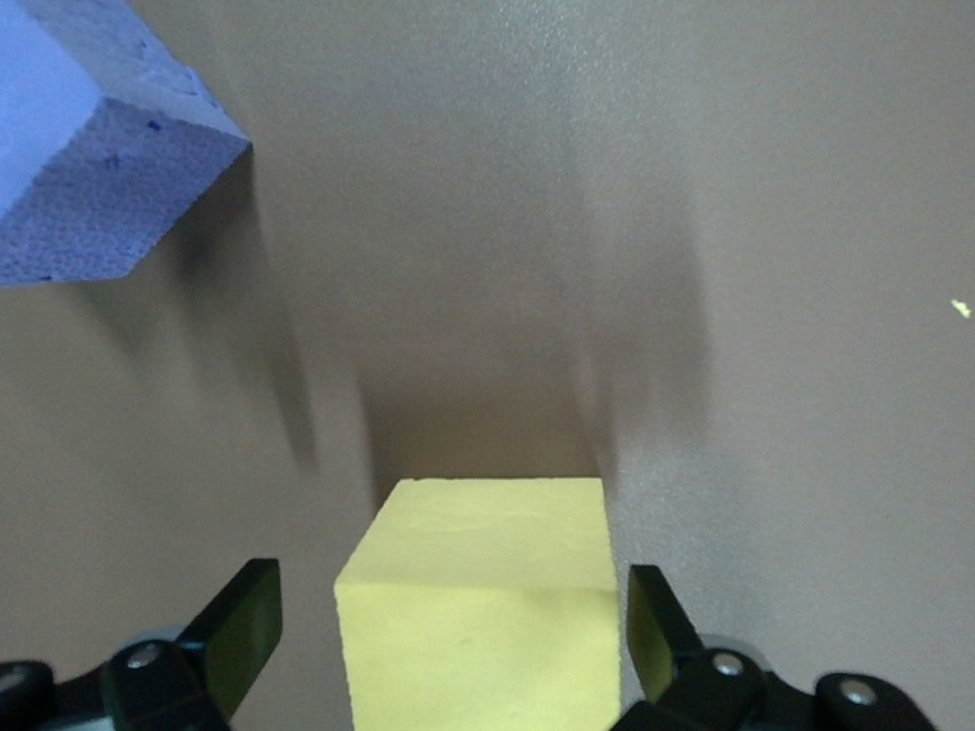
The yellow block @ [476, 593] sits 0.040 m from the gripper's fingertips.
